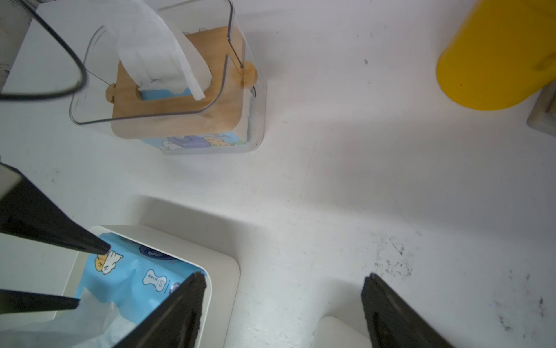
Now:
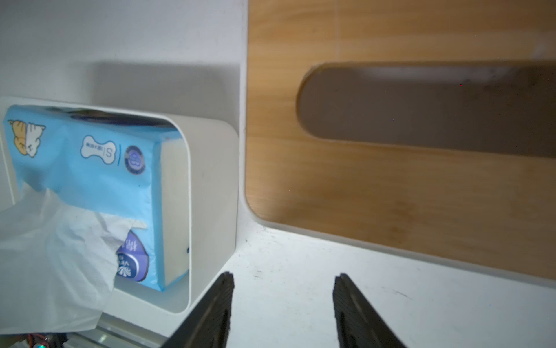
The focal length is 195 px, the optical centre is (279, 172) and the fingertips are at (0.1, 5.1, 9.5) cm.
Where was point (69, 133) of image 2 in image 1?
[139, 265]
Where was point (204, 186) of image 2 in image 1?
[213, 313]
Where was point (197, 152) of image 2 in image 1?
[215, 290]
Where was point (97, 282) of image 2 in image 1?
out of view
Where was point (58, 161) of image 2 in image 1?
[125, 283]
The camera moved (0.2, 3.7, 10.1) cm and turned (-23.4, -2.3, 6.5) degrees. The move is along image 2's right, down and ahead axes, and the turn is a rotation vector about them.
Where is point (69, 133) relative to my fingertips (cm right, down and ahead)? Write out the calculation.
In image 1: (139, 265)
Lens distortion: small
Without the rotation = (139, 265) rotated by (23.4, 2.3, -6.5) degrees = (170, 191)
Shift in x = 170 - 69 = 101 px
Pixels from centre = 170 - 279 = -109 px
Depth = (focal length * move right - pixels from centre * move ahead) / shift = (195 * 0.2 - (-109) * 10.1) / 101 = (39 - (-1100.9)) / 101 = 1139.9 / 101 = 11.3 cm
Right of the camera ~ -12.2 cm
Down from the camera ~ -2.1 cm
From the fingertips = (right, down, depth) - fingertips = (-12.2, -2.1, 11.3) - (0.1, 5.1, 9.5) = (-12.3, -7.2, 1.8) cm
Would closing now pinch that exact spot? no
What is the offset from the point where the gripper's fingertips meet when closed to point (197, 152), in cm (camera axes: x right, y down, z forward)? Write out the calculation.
In image 1: (215, 290)
Lens distortion: small, but non-square pixels can throw off triangulation
Estimated depth ~ 11.2 cm
Right of the camera = (x - centre x) * depth / focal length = (197 - 279) * 11.2 / 195 = -4.7 cm
Down from the camera = (y - centre y) * depth / focal length = (152 - 172) * 11.2 / 195 = -1.1 cm
From the fingertips = (right, down, depth) - fingertips = (-4.7, -1.1, 11.2) - (0.1, 5.1, 9.5) = (-4.8, -6.2, 1.7) cm
Would closing now pinch that exact spot? no
